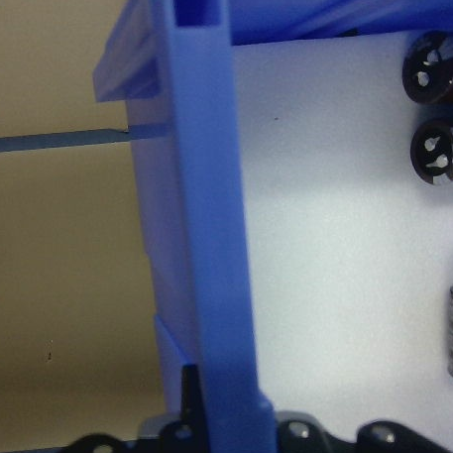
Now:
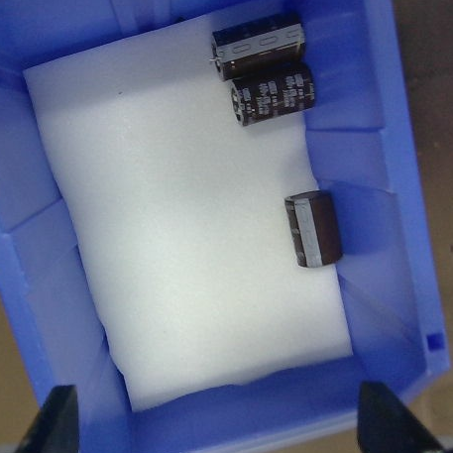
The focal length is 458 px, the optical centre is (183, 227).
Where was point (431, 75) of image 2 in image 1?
out of view
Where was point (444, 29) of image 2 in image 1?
out of view
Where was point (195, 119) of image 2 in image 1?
out of view
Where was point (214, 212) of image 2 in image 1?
out of view
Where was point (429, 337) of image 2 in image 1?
out of view
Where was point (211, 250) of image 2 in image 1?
out of view
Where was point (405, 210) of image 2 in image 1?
out of view
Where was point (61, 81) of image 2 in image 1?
out of view
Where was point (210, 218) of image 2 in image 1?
out of view
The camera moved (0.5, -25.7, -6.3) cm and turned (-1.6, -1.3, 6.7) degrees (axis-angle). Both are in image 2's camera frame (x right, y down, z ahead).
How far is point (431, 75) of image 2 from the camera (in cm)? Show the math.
In image 1: out of view, so can't triangulate
Depth by eye ≈ 33.4 cm
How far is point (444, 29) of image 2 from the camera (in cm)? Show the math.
In image 1: out of view, so can't triangulate
Depth by eye ≈ 32.8 cm
